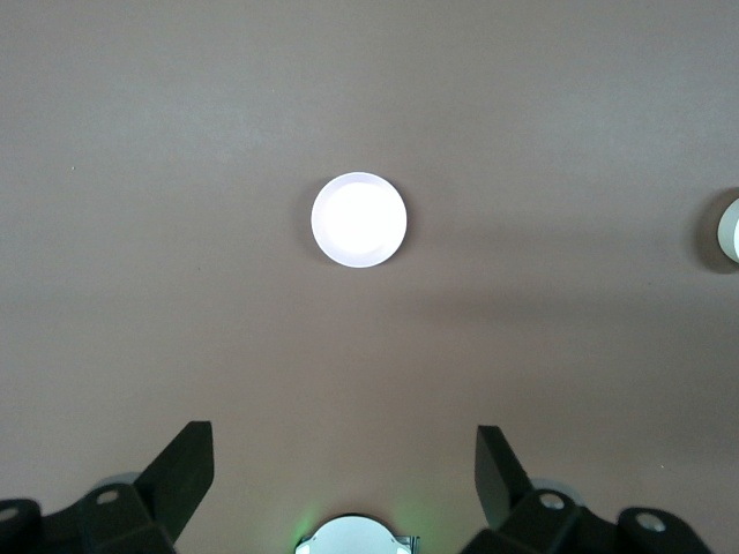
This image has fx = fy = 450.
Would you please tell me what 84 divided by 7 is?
84 divided by 7 is 12.
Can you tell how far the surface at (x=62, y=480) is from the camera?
27.3 inches.
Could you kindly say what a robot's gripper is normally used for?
Grasping and holding objects.
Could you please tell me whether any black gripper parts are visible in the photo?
Yes, they are.
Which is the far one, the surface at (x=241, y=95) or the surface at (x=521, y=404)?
The surface at (x=521, y=404).
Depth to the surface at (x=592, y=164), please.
23.2 inches.
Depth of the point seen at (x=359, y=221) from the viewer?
23.7 inches.
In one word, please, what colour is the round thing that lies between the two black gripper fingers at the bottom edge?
White
